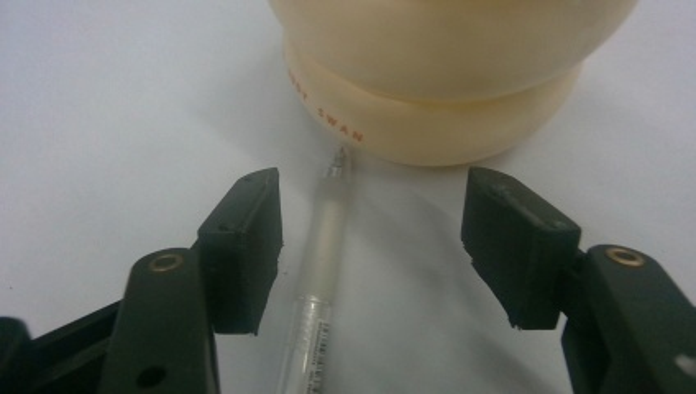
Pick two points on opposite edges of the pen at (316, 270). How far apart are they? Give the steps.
True size ≈ 1.1 cm
Endpoints: (300, 268), (337, 274)
Size in the image = √((337 - 300)² + (274 - 268)²) = 37 px
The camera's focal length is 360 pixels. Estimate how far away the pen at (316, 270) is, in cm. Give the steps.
Depth = focal length × true size / size in the image = 360 × 1.1 / 37 = 10.7 cm
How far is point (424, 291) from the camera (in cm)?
11.0
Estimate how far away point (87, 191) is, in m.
0.129
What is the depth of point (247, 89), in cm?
14.5
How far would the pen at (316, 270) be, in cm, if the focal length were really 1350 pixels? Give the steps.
Depth = focal length × true size / size in the image = 1350 × 1.1 / 37 = 40.1 cm
